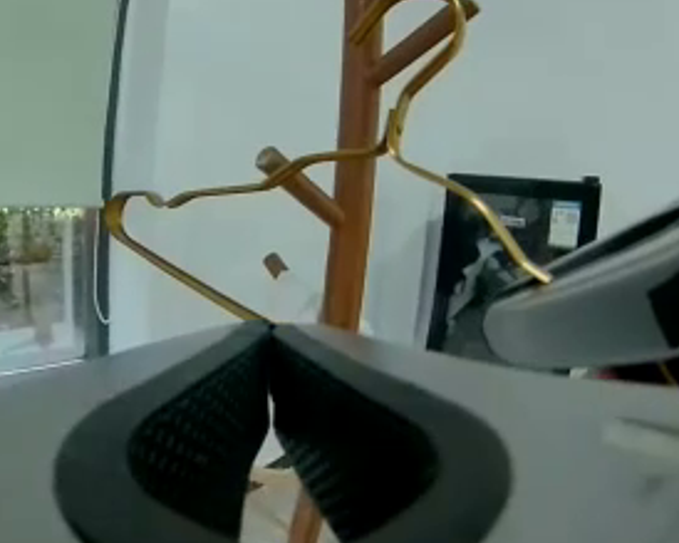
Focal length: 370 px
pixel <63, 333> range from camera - 95.8 centimeters
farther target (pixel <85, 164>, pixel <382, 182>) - pixel <382, 182>
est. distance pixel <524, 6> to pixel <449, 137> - 55.3 centimeters
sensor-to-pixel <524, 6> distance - 107.3 centimeters
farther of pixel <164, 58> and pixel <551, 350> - pixel <164, 58>
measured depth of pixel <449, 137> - 134.7 centimeters
